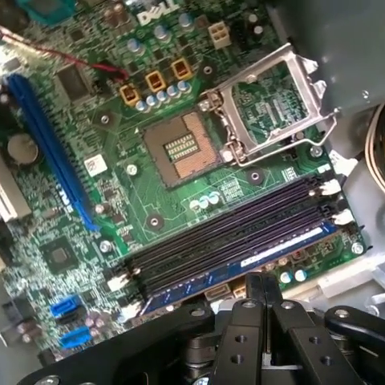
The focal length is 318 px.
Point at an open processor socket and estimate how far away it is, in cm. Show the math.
Pixel: (181, 149)
Endpoints: (168, 119), (193, 177)
Size in pixels = √((193 − 168)² + (177 − 119)²) = 63 px
Actual size ≈ 4.0 cm
Depth = focal length × actual size / size in pixels = 318 × 4.0 / 63 = 20.2 cm
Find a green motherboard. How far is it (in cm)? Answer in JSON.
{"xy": [181, 191], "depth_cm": 21.2}
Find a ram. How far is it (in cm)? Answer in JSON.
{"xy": [238, 265], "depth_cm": 19.7}
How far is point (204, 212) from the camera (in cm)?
21.3
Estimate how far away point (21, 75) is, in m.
0.199
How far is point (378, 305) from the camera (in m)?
0.228
